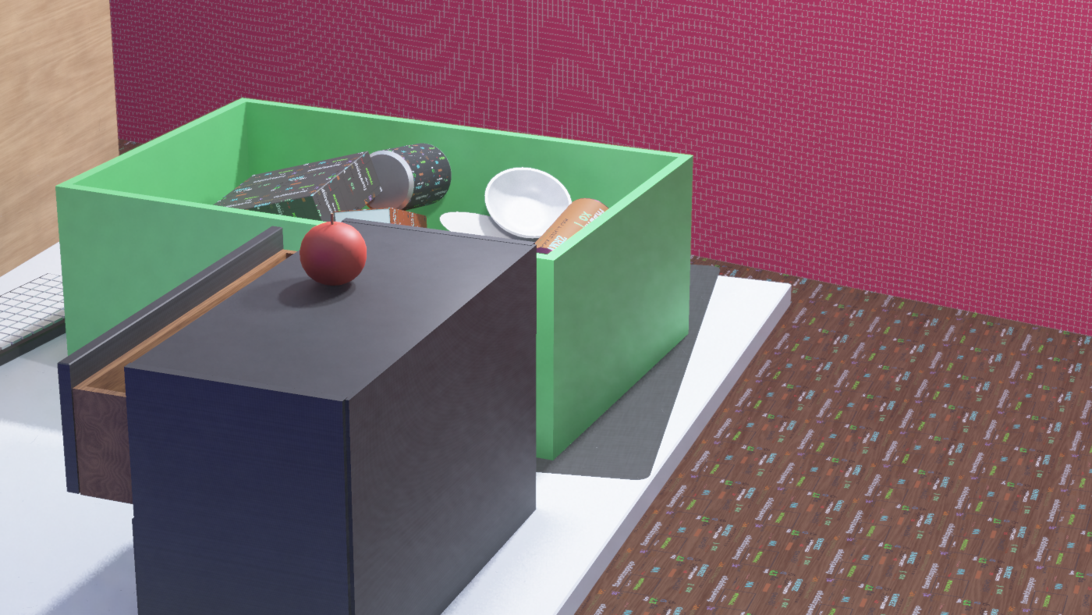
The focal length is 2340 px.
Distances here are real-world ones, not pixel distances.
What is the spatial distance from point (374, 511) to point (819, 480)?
98.48 inches

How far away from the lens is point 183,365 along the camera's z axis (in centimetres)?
192.8

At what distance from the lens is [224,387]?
1.89 metres

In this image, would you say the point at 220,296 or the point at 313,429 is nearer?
the point at 313,429

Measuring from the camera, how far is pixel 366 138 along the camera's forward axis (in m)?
2.85

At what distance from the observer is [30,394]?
2.59 metres

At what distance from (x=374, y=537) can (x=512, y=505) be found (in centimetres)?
32.5

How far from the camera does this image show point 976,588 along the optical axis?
394.4cm

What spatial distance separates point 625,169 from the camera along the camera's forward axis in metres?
2.72

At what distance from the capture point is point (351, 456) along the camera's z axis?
187.9cm

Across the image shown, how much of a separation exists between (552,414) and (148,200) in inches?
19.96

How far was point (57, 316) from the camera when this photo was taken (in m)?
2.77

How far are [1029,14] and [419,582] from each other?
3186 millimetres

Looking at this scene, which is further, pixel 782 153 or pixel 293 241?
pixel 782 153

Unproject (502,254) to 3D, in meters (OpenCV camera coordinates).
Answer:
(-0.041, -0.049, 2.190)

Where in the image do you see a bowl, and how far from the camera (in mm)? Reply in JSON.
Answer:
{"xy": [526, 200], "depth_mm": 2705}

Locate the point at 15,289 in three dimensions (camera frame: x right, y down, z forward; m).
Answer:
(-0.651, -0.022, 2.865)
